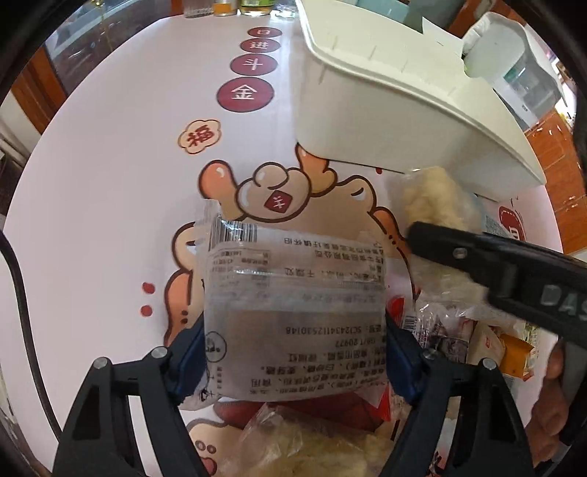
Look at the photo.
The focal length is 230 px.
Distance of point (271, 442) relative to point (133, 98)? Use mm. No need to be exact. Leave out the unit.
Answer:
318
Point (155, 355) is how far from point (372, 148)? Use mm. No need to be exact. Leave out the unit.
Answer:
175
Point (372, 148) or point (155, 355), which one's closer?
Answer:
point (155, 355)
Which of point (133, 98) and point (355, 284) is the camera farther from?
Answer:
point (133, 98)
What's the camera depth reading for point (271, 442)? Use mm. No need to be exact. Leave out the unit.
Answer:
87
